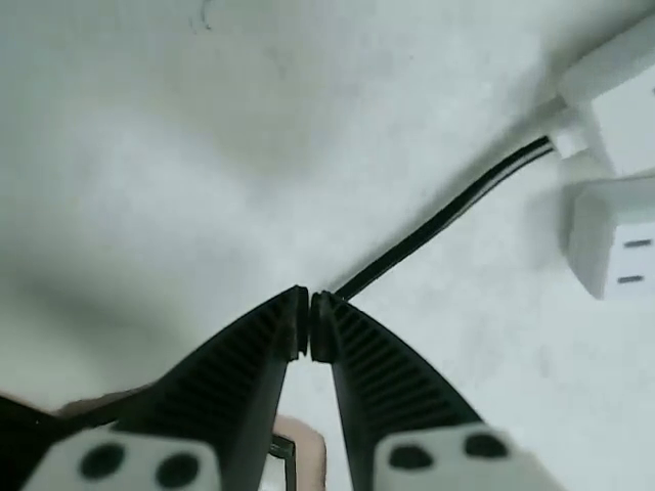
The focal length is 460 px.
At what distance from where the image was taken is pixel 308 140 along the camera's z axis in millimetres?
141

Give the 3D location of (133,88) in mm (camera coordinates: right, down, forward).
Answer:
(-55, -45, 137)

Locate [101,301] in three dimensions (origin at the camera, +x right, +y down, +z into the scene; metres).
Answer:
(-0.084, 0.024, 0.179)

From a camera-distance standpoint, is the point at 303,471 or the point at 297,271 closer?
the point at 297,271

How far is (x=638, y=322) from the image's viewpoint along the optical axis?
16.5cm

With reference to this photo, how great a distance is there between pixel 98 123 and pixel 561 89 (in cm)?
13.3

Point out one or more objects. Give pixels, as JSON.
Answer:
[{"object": "black cord", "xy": [440, 219]}]

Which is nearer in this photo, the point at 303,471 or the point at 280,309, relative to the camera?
the point at 280,309

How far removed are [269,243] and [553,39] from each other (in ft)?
0.338

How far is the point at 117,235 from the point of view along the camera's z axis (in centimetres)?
16.3

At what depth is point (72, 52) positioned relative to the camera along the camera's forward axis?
0.134 m

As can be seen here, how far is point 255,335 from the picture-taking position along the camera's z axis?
111 mm

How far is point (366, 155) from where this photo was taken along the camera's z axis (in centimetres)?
14.2

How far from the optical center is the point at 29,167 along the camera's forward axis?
153 millimetres

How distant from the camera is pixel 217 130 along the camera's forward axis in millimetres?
142

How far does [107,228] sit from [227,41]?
7.7cm

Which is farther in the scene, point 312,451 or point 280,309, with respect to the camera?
point 312,451
